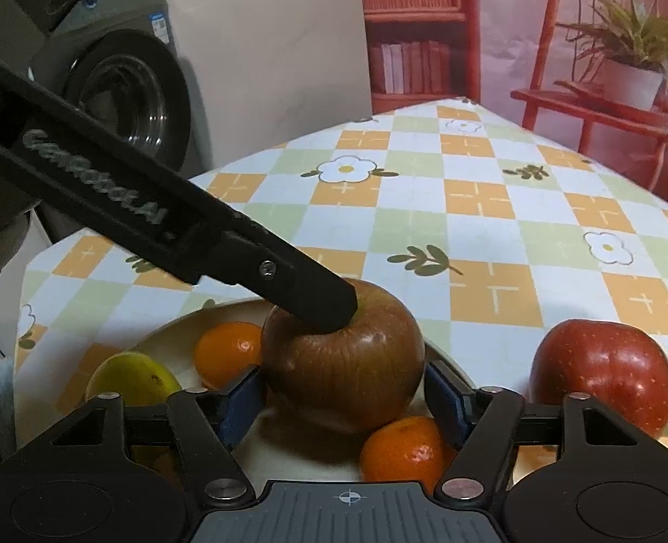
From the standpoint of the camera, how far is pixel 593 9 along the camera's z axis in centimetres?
49.0

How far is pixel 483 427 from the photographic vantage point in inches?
2.96

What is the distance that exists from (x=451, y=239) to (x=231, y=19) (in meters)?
1.029

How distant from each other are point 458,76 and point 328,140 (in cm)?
39.4

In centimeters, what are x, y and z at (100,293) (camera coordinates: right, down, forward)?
(-17.6, 1.6, 26.7)

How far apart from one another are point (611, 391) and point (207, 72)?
124.2cm

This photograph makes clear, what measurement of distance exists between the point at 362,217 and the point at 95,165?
9.68 inches

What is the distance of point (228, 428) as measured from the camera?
98 millimetres

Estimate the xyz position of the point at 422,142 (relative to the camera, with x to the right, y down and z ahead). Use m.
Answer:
(0.092, -0.135, 0.401)

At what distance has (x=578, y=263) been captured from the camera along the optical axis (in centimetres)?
24.1

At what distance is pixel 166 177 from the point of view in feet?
0.235

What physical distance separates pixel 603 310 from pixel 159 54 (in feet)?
3.713

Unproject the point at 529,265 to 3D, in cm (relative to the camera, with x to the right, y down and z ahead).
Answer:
(12.8, -0.4, 24.4)

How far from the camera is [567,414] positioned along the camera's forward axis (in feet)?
0.243

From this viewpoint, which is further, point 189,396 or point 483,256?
point 483,256

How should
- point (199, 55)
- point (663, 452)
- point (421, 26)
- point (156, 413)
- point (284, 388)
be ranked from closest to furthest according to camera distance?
point (663, 452) < point (156, 413) < point (284, 388) < point (421, 26) < point (199, 55)

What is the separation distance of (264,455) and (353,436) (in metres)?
0.040

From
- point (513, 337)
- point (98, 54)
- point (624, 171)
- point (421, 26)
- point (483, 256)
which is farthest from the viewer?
point (98, 54)

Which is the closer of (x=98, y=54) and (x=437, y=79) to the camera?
(x=437, y=79)

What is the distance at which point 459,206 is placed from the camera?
30.3 cm

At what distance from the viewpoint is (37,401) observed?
0.194 m

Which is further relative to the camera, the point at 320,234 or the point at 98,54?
the point at 98,54

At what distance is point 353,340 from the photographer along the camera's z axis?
0.394 ft
